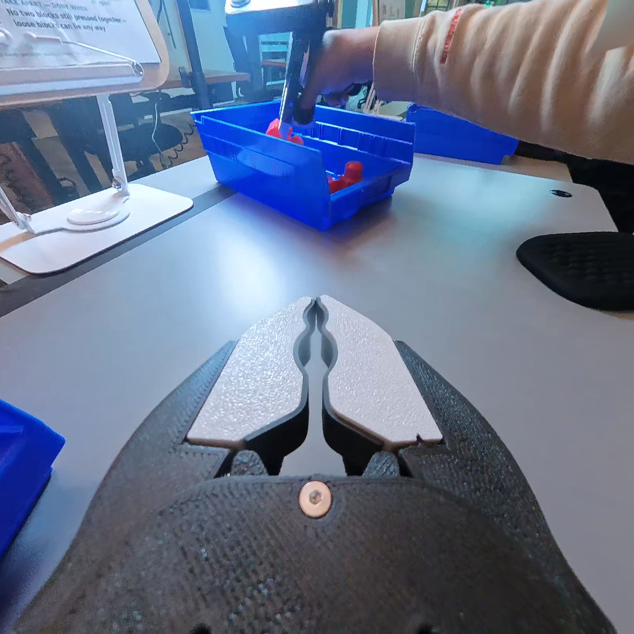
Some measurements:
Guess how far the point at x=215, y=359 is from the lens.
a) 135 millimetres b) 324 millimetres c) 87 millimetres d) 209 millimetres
c) 87 millimetres
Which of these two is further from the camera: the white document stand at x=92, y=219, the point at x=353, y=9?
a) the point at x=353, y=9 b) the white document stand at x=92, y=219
a) the point at x=353, y=9
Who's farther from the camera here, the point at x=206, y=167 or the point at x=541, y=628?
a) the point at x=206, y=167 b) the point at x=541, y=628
a) the point at x=206, y=167
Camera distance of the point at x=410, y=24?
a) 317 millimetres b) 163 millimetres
a) 317 millimetres
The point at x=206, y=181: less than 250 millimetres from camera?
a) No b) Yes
a) No
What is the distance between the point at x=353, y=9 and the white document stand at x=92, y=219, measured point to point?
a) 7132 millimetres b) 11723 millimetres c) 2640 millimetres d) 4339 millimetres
a) 7132 millimetres
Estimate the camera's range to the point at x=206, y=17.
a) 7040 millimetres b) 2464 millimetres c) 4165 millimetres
c) 4165 millimetres
